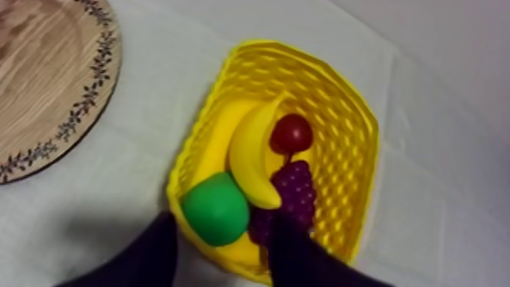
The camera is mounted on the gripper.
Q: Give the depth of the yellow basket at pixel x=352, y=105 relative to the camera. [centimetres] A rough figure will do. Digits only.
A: 34
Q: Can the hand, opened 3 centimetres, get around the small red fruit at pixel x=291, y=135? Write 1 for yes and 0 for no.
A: 0
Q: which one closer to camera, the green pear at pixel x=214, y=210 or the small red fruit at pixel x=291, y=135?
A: green pear
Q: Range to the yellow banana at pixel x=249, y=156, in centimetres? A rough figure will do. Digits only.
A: 33
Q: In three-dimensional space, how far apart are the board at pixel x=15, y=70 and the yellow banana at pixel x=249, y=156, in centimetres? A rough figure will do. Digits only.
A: 29
